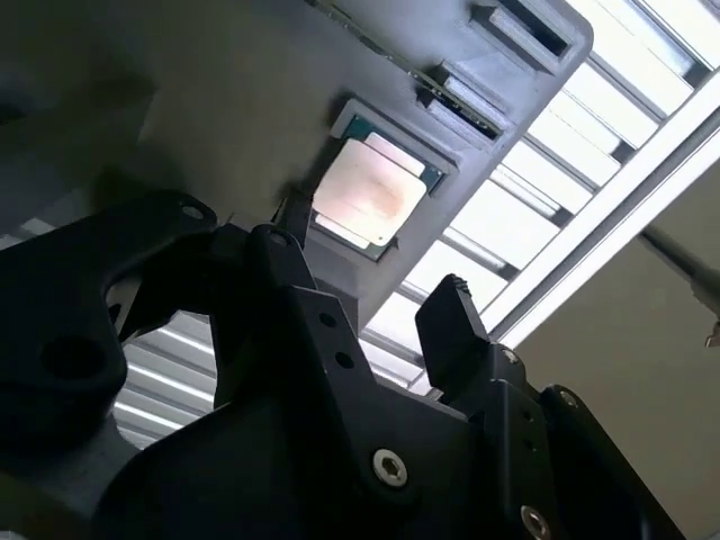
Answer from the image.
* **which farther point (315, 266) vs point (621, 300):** point (621, 300)
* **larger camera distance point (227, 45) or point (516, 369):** point (227, 45)
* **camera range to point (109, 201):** 0.215 meters
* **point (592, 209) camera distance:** 0.227 meters
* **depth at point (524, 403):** 0.096 meters
